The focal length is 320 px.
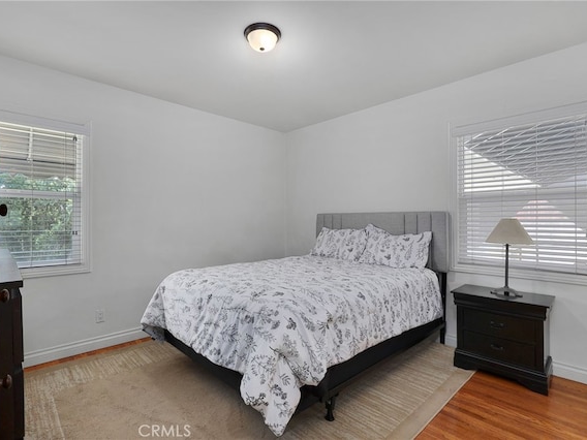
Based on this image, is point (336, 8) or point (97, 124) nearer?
point (336, 8)

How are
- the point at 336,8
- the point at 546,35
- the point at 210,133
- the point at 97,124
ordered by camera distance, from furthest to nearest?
the point at 210,133
the point at 97,124
the point at 546,35
the point at 336,8

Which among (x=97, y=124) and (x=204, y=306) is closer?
(x=204, y=306)

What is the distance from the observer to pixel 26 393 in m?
2.17

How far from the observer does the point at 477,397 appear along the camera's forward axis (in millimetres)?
2213

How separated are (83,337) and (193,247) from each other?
1.34 metres

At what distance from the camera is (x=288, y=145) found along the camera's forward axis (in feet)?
15.7

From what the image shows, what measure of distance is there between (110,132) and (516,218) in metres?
3.76

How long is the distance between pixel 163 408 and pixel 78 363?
1.20 m

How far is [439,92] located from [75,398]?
3.97m

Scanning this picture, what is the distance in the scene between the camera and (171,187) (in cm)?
348

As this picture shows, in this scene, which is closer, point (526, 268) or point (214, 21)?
point (214, 21)

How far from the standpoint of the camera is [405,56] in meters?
2.57

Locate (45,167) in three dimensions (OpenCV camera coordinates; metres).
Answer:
(-2.15, -0.45, 2.71)

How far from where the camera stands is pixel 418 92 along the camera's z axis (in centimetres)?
333

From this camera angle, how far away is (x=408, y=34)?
228 cm

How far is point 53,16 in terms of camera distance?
201cm

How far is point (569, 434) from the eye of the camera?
185cm

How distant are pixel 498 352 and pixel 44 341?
3669 mm

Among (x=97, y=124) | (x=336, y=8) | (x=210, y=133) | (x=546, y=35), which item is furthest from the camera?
(x=210, y=133)

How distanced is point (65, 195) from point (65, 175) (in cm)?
19

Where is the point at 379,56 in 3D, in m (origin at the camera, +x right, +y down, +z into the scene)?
(0.69, -1.31, 2.57)

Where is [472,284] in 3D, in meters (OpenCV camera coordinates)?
(1.65, 0.60, 3.00)
